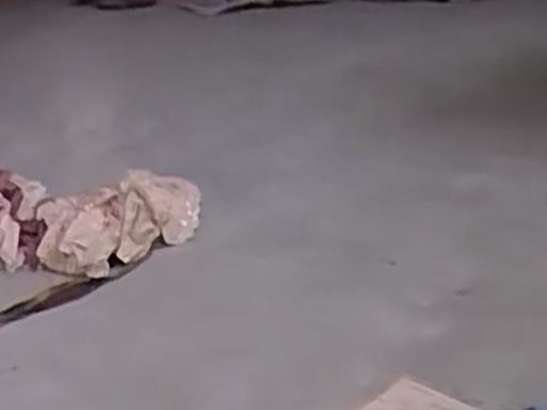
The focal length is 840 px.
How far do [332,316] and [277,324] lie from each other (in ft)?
0.349

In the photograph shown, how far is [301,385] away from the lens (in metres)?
1.339

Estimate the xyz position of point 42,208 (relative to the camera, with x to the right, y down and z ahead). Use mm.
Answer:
(-503, 8, 1814)

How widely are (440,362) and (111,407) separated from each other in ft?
1.840

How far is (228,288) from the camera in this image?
1.658 metres

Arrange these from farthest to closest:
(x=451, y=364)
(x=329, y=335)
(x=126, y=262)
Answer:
(x=126, y=262)
(x=329, y=335)
(x=451, y=364)

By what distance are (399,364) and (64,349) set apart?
59.9 centimetres

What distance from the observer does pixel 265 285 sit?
5.424ft

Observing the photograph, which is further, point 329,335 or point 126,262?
point 126,262

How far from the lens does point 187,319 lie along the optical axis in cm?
159.8

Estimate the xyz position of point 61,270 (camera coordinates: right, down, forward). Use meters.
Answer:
(-0.441, 0.137, 1.733)

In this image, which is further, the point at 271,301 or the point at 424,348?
the point at 271,301

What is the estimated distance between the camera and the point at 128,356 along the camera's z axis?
4.862ft

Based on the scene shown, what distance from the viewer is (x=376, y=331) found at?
153.4 cm

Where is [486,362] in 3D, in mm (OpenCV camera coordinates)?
(355, 262, 1391)

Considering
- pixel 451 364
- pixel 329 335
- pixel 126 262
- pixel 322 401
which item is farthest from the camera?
pixel 126 262

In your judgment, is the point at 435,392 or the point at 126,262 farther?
the point at 126,262

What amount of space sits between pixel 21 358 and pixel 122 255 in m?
0.377

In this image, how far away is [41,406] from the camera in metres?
1.323

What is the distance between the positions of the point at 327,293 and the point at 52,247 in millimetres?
589

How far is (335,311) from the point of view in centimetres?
158.9

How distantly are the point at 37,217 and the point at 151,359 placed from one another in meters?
0.504

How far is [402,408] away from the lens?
128.2 centimetres
